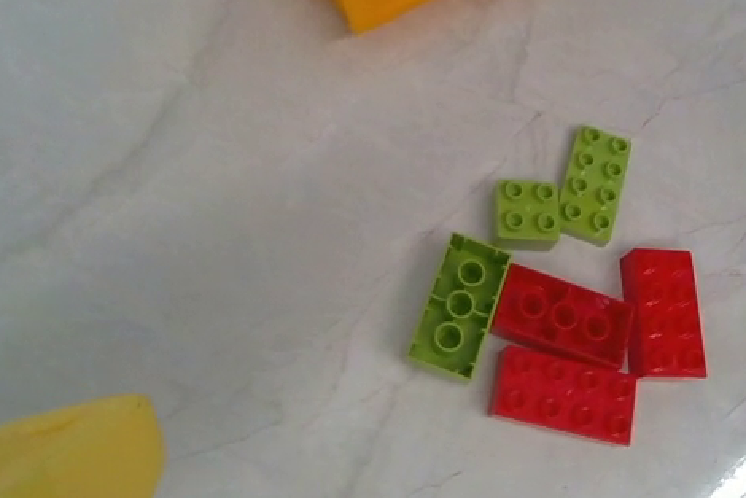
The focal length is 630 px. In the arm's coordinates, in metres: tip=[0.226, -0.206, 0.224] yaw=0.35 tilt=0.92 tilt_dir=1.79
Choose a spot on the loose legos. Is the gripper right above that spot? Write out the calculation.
Loose legos: pixel (565, 301)
Spot straight below the gripper: (392, 470)
Gap right in the image ≈ 0.077 m
Gap up in the image ≈ 0.074 m
Image right, in the arm's axes = (cos(yaw), sin(yaw)) = (cos(0.35), sin(0.35)) = (0.939, 0.343)
Image up, in the arm's axes = (-sin(yaw), cos(yaw)) = (-0.343, 0.939)
Move = gap right * image right + gap up * image up = 0.077 * (0.939, 0.343) + 0.074 * (-0.343, 0.939) = (0.047, 0.096) m
New position = tip + move = (0.226, -0.206) + (0.047, 0.096) = (0.273, -0.110) m
Length of the move = sqrt(0.047^2 + 0.096^2) = 0.107 m
Lined up (within 0.02 m)? 0.107 >= 0.02, so no
